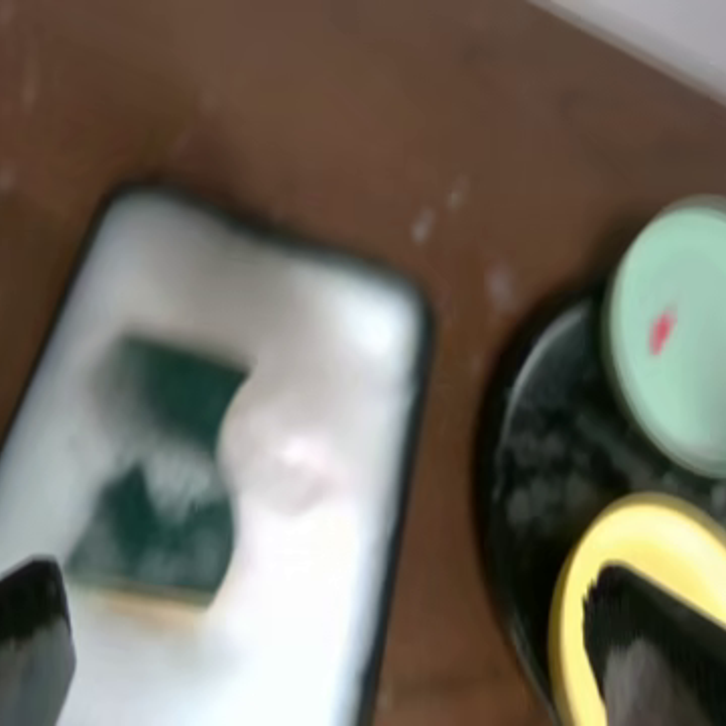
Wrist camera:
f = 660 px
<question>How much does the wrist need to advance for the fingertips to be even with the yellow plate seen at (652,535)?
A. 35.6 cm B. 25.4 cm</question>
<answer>B</answer>
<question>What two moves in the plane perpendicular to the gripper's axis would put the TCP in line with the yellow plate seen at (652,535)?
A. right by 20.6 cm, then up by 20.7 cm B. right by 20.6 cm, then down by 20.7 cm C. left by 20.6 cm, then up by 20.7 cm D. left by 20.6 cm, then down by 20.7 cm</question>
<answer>B</answer>
